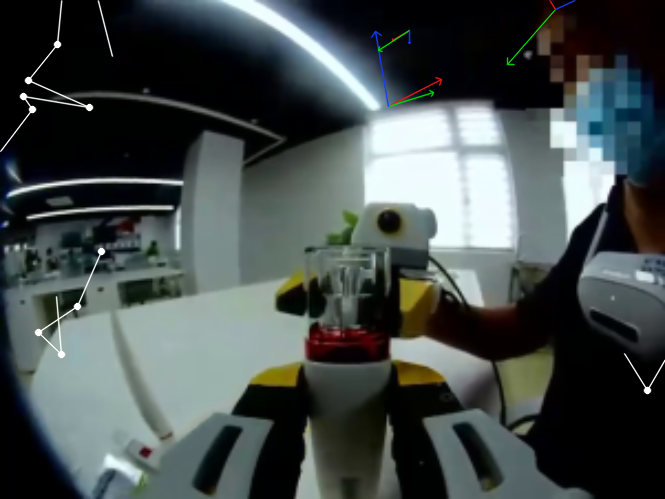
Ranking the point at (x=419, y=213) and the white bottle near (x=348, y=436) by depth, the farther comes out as the point at (x=419, y=213).
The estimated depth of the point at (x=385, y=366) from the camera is 8.5 centimeters.
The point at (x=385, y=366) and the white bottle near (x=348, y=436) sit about 4.0 centimeters from each other.
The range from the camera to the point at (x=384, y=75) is 187.1 centimeters.
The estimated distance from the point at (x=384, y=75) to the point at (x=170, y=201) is 516.1 centimeters.
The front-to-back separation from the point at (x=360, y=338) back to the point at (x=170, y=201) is 388.8 centimeters.
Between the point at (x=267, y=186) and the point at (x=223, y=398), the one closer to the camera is the point at (x=223, y=398).
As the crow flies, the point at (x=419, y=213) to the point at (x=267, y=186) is 376.3 centimeters.
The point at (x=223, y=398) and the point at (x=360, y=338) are 32.2 centimeters apart.
